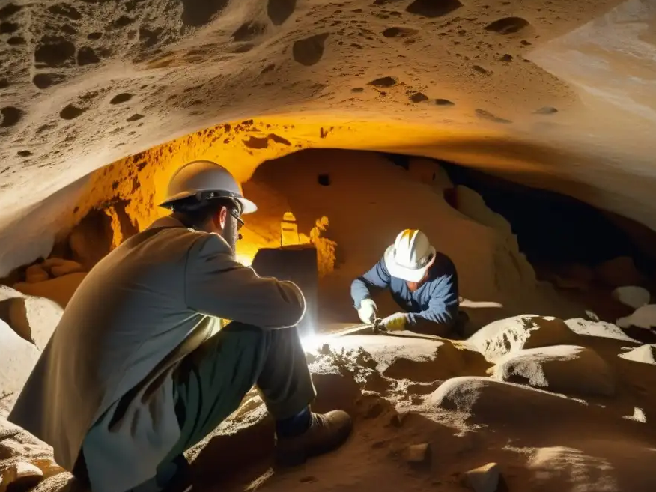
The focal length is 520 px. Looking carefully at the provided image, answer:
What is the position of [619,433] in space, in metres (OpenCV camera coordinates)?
(1.34, 0.86, 2.40)

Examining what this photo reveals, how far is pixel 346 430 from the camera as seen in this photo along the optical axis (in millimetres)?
2417

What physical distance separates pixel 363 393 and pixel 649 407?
5.03 feet

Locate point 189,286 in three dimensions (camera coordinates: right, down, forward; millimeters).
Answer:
(-536, 156, 2010)

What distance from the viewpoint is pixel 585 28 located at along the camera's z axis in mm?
2594

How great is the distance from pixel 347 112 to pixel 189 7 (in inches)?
97.1

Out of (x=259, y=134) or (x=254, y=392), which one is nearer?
(x=254, y=392)

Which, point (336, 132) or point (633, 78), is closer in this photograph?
point (633, 78)

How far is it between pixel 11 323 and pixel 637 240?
981 centimetres

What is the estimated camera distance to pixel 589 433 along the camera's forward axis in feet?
7.63

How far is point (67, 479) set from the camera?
259 centimetres

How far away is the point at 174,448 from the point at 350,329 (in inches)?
87.5

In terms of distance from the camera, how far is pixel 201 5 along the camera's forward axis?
226 centimetres

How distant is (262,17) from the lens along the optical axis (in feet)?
8.27

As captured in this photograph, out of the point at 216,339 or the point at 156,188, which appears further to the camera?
the point at 156,188

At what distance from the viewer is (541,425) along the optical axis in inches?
93.1

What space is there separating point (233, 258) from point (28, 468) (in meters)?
1.71

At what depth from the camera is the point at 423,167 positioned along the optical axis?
833cm

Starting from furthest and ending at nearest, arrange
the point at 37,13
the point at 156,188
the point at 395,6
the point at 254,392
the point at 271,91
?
the point at 156,188 → the point at 271,91 → the point at 254,392 → the point at 395,6 → the point at 37,13

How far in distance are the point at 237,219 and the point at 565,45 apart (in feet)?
6.37

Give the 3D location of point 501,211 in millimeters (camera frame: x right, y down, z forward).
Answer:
(3874, -767, 11778)

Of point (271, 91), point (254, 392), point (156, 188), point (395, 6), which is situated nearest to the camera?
point (395, 6)

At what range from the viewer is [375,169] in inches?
321
